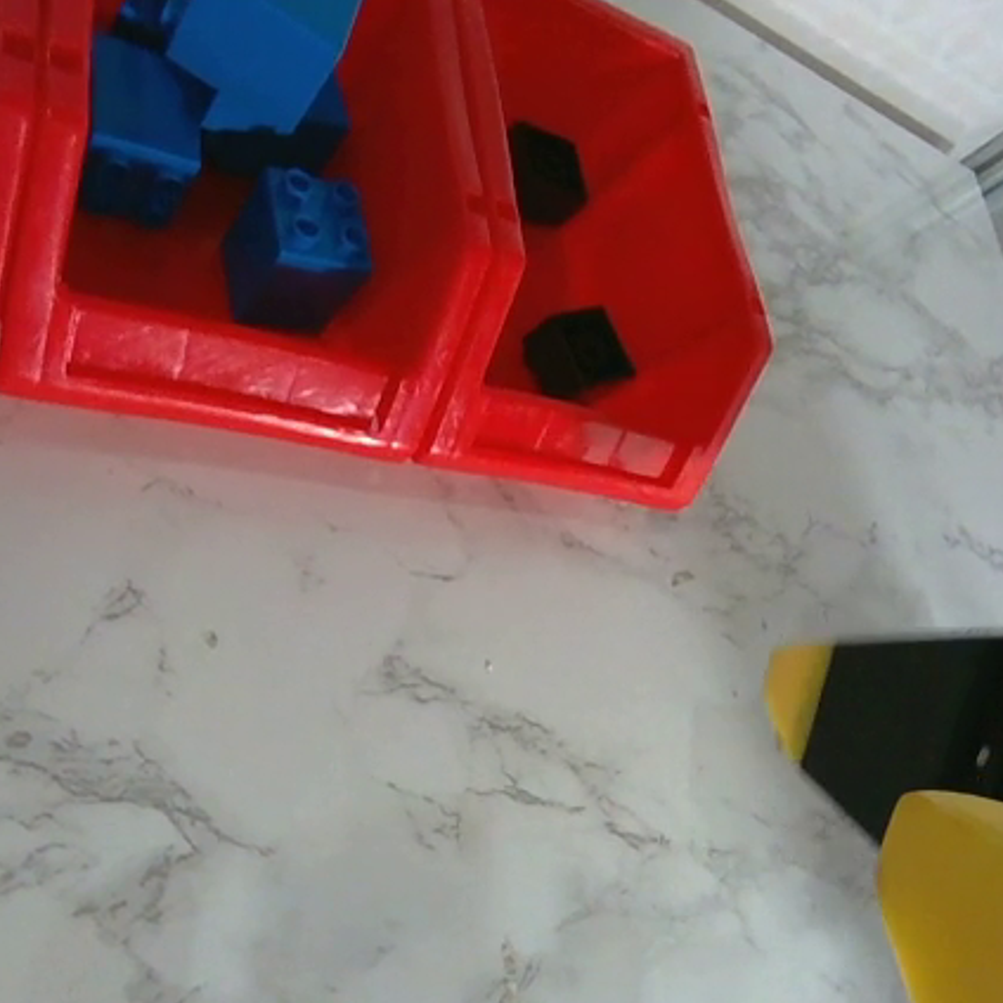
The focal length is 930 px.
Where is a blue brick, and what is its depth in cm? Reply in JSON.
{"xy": [263, 43], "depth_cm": 23.8}
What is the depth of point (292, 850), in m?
0.253
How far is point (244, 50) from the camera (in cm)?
24.1
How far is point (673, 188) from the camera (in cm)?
35.6
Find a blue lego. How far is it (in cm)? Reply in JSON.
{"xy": [296, 249], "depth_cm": 27.2}
